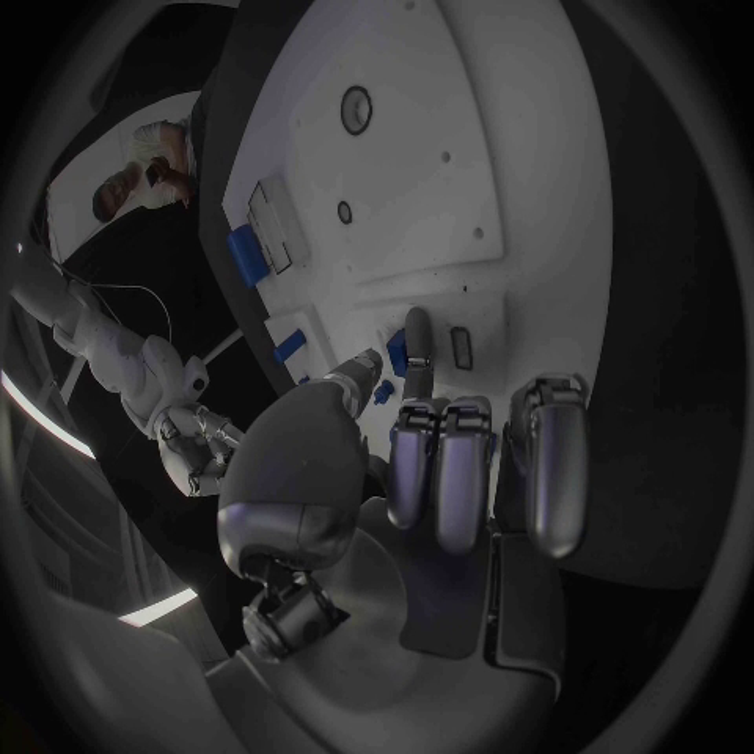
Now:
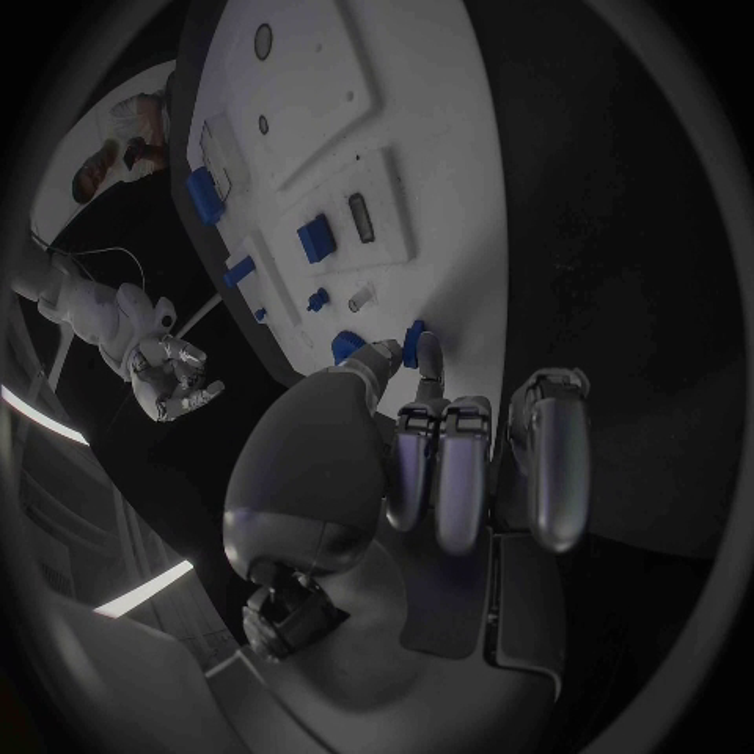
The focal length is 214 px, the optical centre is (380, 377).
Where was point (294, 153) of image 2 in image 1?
[387, 259]
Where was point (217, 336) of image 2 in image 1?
[235, 373]
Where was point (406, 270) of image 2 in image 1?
[491, 393]
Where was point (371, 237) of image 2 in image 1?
[468, 367]
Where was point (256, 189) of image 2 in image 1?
[318, 268]
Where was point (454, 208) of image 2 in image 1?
[551, 359]
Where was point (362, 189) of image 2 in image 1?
[469, 325]
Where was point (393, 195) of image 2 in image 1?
[502, 341]
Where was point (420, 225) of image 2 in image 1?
[516, 364]
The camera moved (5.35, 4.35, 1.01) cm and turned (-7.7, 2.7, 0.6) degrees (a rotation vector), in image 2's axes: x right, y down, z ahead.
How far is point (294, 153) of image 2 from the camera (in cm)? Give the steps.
Same point in image 1: (387, 259)
Lens distortion: too large to triangulate
Depth by eye ≈ 10.3 cm
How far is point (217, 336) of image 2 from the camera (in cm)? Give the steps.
Same point in image 1: (235, 373)
Lens distortion: too large to triangulate
Depth by eye ≈ 118.7 cm
